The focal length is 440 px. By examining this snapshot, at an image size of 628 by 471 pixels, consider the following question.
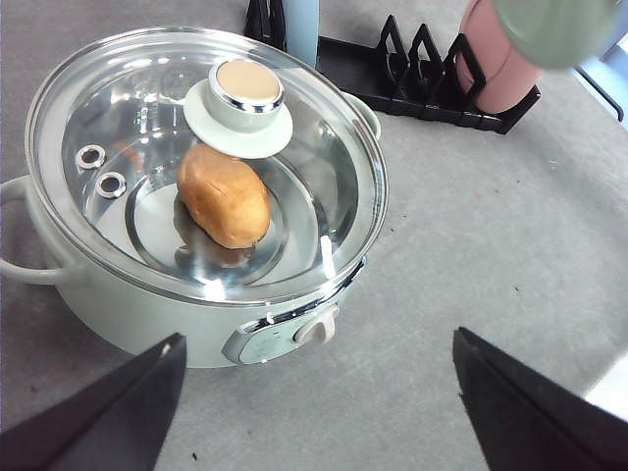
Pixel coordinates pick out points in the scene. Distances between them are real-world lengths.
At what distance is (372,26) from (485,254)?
1.423 feet

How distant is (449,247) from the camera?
20.93 inches

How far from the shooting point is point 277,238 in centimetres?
41.1

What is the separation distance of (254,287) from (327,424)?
16.8 cm

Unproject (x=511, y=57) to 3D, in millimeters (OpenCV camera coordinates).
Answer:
(235, -226, 570)

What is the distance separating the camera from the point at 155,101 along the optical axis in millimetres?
367

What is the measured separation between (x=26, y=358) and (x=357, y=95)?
468 mm

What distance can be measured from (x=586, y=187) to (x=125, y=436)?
30.04 inches

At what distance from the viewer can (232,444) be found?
34.2 cm

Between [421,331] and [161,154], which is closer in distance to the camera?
[161,154]

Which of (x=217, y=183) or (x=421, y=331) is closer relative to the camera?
(x=217, y=183)

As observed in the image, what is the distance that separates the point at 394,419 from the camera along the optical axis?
39.7cm

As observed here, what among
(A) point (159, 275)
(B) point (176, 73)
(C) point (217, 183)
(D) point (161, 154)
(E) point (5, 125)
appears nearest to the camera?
(A) point (159, 275)

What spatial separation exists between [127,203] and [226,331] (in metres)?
0.157

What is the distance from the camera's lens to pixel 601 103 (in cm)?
87.9

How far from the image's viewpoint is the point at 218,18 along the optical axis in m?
0.618

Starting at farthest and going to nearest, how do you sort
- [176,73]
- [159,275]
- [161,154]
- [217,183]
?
[161,154] → [176,73] → [217,183] → [159,275]

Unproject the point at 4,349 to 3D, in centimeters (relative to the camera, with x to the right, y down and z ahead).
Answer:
(-23.5, 8.4, 32.5)

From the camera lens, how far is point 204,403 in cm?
35.2

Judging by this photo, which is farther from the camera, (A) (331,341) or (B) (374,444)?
(A) (331,341)

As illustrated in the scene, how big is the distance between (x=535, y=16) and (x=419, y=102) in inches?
7.12

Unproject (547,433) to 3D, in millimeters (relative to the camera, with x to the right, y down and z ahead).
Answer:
(40, 37, 82)

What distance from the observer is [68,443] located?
2.93 inches
